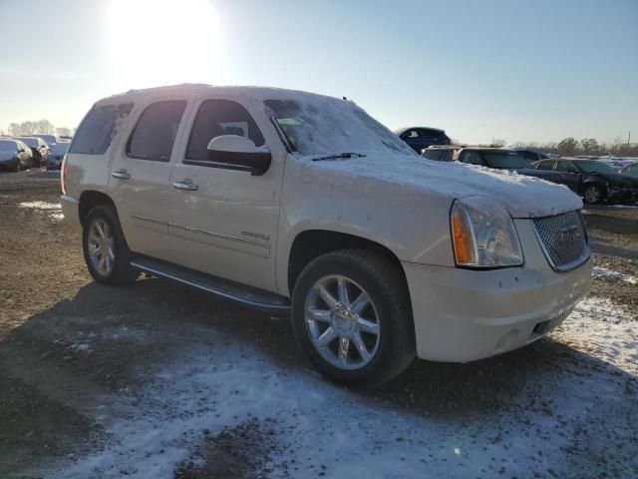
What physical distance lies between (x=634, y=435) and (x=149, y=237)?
385 centimetres

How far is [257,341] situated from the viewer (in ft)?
13.2

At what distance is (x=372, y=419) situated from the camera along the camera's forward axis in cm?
295

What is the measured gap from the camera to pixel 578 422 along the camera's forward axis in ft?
9.71

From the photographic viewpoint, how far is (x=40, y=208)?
11.4 meters

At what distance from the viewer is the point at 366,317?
3188 millimetres

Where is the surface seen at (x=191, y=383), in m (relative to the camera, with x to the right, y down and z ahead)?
(-0.80, 0.91, 3.30)

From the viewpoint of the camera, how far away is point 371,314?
3.18 meters

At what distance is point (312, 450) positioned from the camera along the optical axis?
2.63 m

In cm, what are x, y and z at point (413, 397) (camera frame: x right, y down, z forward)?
(58, 97, 322)

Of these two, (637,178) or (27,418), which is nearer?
(27,418)

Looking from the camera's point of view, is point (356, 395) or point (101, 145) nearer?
point (356, 395)

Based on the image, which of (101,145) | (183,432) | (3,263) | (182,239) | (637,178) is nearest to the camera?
(183,432)

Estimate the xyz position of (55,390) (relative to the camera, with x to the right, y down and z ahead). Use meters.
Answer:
(-1.60, 0.92, 3.18)

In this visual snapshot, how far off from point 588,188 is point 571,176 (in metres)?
0.61

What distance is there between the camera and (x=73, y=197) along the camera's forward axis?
5547 millimetres

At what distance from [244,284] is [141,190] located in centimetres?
143

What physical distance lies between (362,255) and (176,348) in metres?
1.66

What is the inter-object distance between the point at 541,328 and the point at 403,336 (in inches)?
32.5

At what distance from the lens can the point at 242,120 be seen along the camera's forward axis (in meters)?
4.01

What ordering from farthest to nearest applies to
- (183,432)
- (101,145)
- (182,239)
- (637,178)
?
(637,178), (101,145), (182,239), (183,432)

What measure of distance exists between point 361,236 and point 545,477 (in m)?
1.52

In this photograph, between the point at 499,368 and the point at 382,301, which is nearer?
the point at 382,301
